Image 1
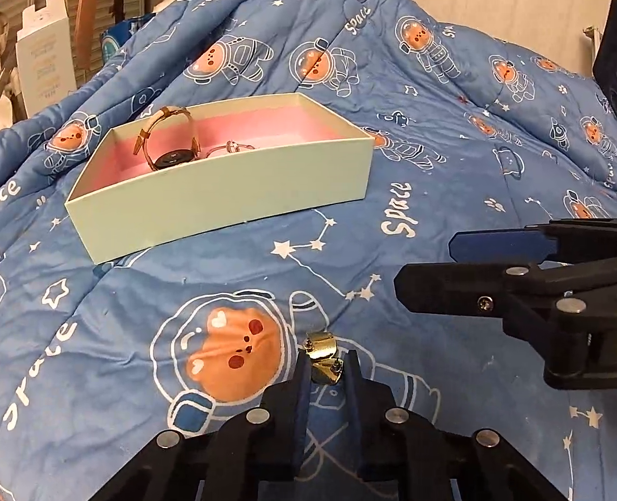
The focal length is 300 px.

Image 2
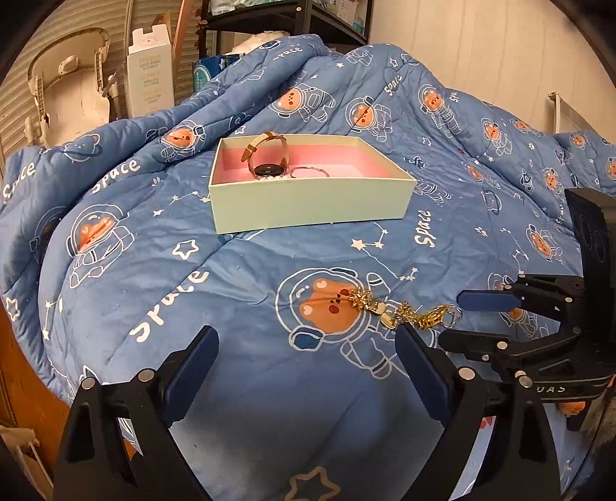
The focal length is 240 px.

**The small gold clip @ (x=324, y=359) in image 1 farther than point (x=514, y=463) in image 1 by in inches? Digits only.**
2.8

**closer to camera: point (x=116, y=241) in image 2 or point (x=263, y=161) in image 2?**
point (x=116, y=241) in image 2

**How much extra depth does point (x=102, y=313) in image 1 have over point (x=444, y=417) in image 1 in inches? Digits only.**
1.2

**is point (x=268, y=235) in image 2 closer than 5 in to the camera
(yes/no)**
no

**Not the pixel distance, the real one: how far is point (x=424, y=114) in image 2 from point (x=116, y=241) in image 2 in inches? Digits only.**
22.9

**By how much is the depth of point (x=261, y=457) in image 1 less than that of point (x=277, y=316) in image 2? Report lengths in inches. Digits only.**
3.3

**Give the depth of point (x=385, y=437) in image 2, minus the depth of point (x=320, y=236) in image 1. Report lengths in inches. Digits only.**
-3.4

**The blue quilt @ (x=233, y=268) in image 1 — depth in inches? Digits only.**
6.1

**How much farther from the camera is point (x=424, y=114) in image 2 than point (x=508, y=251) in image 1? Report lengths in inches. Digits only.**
10.9

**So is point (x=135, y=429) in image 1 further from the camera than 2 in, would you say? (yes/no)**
yes

